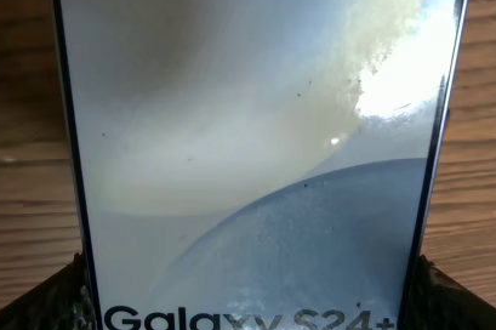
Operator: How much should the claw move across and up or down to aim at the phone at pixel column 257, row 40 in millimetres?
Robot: Move 1mm right and 59mm up to align with the phone.
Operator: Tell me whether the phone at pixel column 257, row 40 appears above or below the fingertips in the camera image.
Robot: The phone at pixel column 257, row 40 appears above the fingertips in the camera image.
